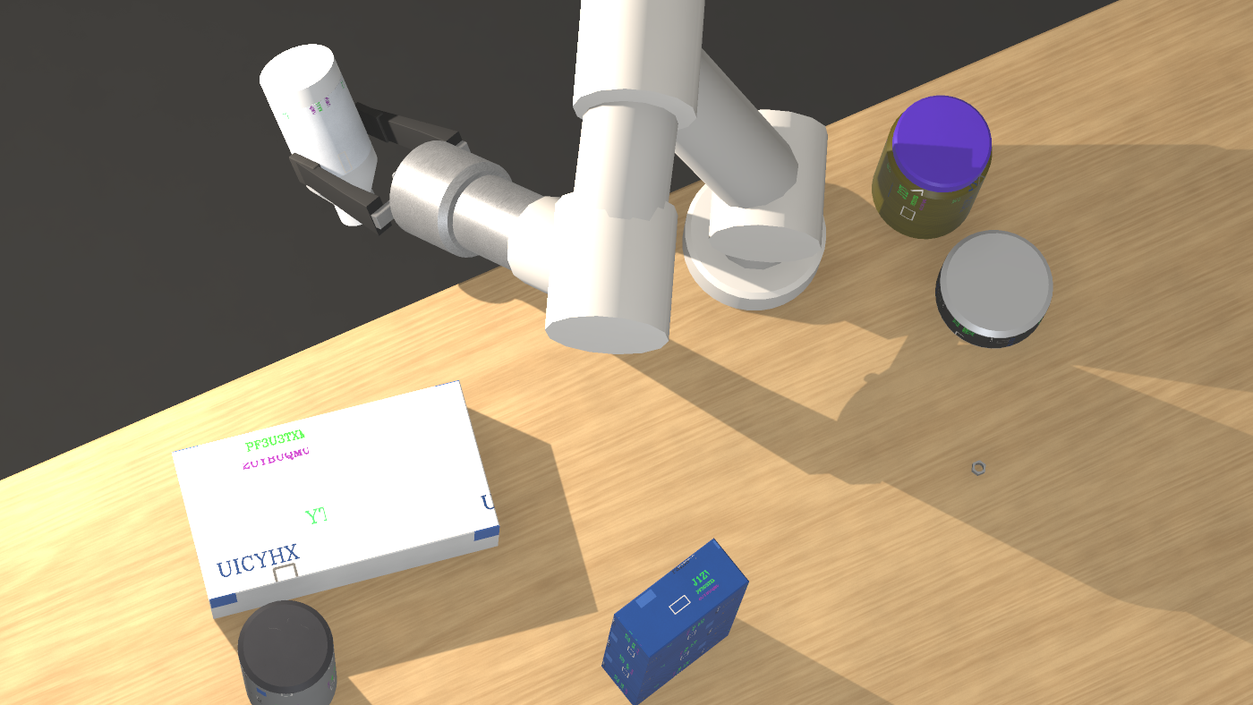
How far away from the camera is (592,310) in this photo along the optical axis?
226.5 cm

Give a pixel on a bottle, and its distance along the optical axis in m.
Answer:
(319, 115), 2.473 m

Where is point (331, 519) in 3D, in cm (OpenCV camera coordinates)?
(-21.1, 11.9, 252.4)

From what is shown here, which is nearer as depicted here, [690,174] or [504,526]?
[504,526]

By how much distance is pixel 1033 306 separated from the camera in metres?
2.629

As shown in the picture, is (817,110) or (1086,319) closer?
(1086,319)

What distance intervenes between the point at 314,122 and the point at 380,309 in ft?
2.671

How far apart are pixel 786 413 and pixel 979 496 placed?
15.6 centimetres

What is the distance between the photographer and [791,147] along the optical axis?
2511mm

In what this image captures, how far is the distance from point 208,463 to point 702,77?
0.479 metres

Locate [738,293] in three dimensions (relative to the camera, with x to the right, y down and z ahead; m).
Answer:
(0.083, -0.044, 2.621)

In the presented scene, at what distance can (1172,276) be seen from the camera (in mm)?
2680

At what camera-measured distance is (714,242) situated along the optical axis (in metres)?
2.533

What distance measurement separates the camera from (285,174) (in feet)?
10.870

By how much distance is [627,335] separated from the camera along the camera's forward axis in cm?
229.8

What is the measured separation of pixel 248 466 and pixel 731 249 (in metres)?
0.381

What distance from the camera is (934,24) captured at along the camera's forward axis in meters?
3.396

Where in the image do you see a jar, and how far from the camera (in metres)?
[932, 167], 2.571 metres
